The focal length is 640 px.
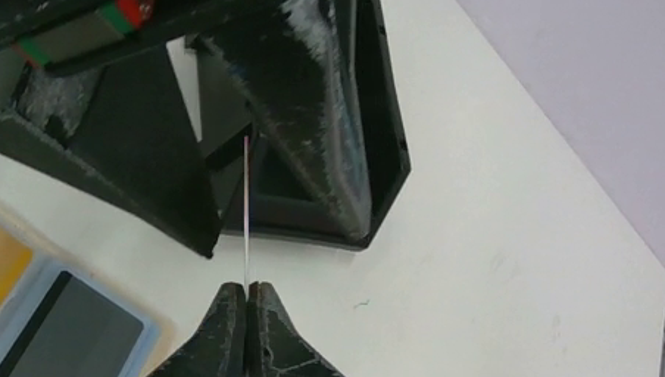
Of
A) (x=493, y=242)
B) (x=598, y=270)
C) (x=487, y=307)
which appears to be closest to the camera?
(x=487, y=307)

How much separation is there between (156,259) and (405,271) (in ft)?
0.701

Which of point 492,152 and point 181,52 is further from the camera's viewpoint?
point 492,152

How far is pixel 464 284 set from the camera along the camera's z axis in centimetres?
54.6

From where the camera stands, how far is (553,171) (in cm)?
72.4

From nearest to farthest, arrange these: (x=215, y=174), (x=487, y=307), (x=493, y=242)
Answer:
(x=215, y=174)
(x=487, y=307)
(x=493, y=242)

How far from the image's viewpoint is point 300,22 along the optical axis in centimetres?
11.5

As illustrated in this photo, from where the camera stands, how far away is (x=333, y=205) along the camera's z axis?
0.166 meters

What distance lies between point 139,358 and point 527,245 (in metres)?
0.426

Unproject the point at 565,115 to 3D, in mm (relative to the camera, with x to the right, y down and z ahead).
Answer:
(255, -79, 747)

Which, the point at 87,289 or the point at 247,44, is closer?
the point at 247,44

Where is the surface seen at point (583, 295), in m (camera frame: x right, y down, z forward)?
(0.250, 0.109, 0.672)

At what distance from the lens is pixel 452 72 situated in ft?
2.147

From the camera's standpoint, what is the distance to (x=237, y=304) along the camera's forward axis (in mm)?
122

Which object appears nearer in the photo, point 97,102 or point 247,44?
point 247,44

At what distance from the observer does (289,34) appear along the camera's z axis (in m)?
0.117

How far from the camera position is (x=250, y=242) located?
1.355ft

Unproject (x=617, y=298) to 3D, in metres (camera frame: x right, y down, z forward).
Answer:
(0.301, 0.119, 0.715)

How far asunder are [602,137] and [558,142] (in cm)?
4.5

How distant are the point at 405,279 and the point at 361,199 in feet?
1.101

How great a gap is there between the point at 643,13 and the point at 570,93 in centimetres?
10.8

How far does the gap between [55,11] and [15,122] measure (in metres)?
0.039

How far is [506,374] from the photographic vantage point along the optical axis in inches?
21.37
